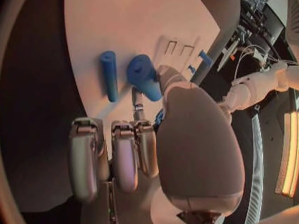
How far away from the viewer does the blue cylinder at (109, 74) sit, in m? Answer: around 0.079 meters
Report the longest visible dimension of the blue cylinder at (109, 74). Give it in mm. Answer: around 48 millimeters
